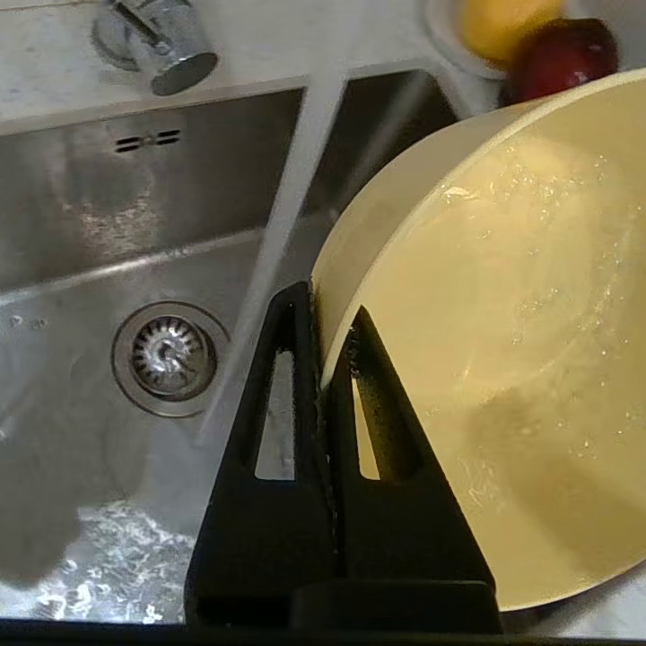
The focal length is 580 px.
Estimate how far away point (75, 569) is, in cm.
48.6
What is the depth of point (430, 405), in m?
0.18
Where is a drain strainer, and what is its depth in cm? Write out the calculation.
Position in the image: (170, 342)
Edges: (147, 410), (184, 303)
Apparent size = √((184 − 147)² + (410 − 303)²) = 113 px
Physical size ≈ 11.3 cm
Distance = focal length × physical size / apparent size = 580 × 11.3 / 113 = 58.0 cm
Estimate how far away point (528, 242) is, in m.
0.16
